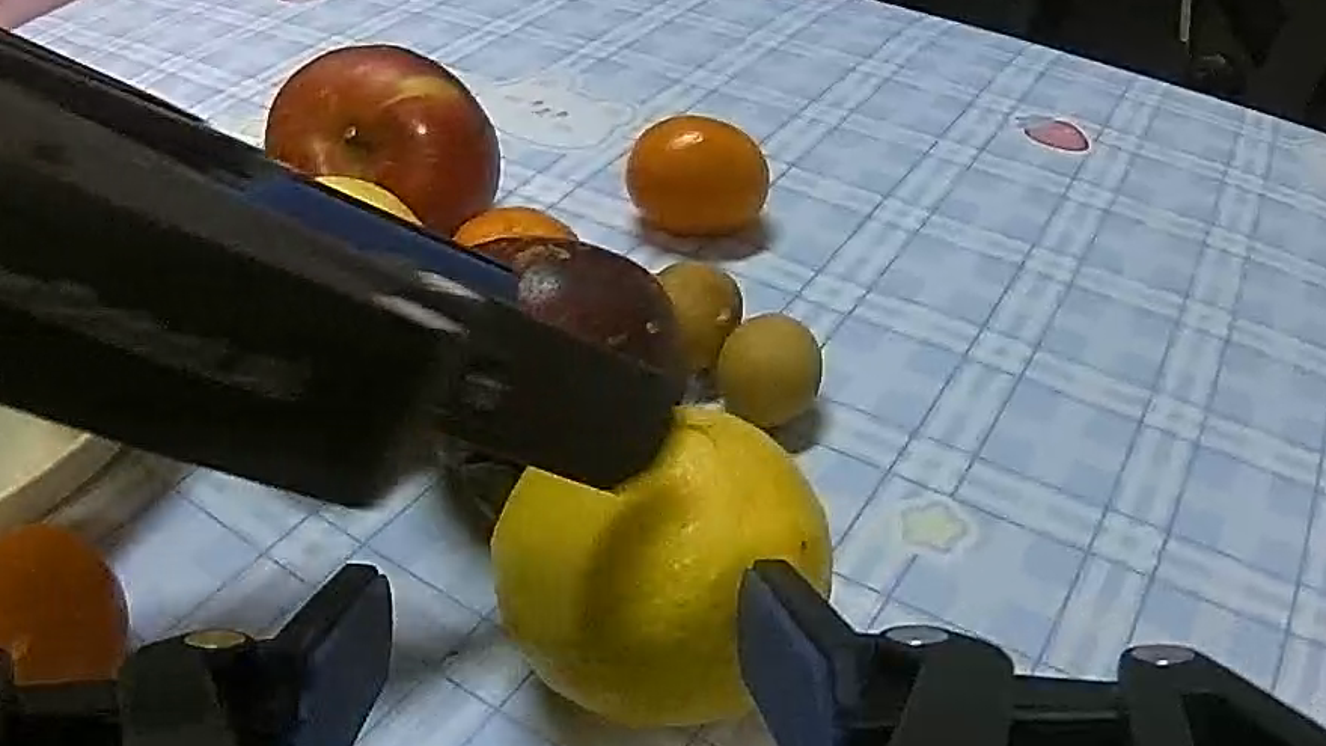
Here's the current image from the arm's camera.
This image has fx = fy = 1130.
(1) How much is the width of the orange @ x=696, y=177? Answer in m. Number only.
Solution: 0.041
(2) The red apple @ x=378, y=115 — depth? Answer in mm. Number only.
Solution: 306
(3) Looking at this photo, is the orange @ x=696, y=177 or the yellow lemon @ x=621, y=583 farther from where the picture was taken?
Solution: orange
